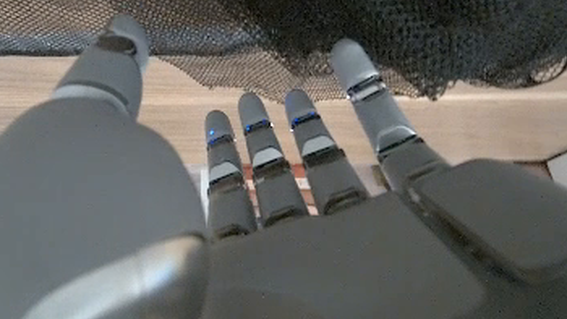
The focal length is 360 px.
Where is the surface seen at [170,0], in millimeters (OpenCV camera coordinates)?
(-75, -98, 224)

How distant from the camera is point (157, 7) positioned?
22.8 centimetres

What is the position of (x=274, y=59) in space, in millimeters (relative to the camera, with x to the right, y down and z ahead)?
(-9, -76, 294)

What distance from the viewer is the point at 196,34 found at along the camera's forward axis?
0.849 feet

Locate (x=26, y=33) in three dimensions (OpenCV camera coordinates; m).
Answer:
(-0.192, -0.087, 0.231)

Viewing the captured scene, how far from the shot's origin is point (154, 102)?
1.128 feet

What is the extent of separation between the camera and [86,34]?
24.1 centimetres

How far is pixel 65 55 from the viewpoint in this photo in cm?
25.8

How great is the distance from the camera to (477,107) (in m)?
0.417

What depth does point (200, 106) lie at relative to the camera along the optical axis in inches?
14.04

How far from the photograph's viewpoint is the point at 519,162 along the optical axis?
0.587m

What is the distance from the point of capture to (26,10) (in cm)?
21.2
